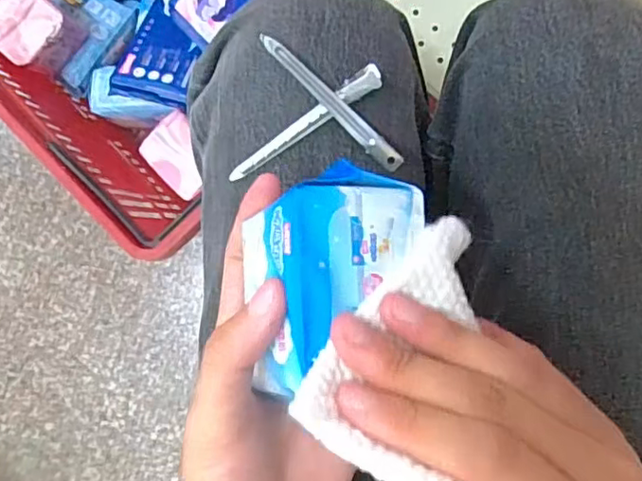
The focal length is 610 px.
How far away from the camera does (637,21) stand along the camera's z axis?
293 millimetres

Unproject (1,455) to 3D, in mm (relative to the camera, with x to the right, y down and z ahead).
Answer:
(-407, 274, 781)

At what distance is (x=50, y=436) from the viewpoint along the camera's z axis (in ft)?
2.562

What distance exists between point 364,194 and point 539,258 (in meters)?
0.153

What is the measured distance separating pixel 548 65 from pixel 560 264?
99 millimetres

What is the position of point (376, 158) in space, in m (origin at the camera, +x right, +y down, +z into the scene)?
(0.027, -0.040, 0.297)

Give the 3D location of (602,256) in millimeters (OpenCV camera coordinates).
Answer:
(141, 8, 307)

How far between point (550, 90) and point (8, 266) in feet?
2.358

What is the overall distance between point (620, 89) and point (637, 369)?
5.67 inches

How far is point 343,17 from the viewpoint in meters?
0.295

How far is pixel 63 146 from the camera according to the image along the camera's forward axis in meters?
0.614

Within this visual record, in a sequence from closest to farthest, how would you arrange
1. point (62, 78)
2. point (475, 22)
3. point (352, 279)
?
point (352, 279)
point (475, 22)
point (62, 78)

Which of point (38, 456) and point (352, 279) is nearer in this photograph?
point (352, 279)

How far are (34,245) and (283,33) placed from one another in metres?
0.615

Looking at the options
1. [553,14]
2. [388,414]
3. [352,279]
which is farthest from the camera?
[553,14]

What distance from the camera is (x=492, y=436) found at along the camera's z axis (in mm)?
169

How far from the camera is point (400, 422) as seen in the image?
0.580ft

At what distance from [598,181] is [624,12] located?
3.18 inches

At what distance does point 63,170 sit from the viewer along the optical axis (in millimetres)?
572

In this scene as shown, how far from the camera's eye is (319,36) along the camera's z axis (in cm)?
29.0

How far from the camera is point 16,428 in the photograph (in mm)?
782

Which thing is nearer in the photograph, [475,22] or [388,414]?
[388,414]
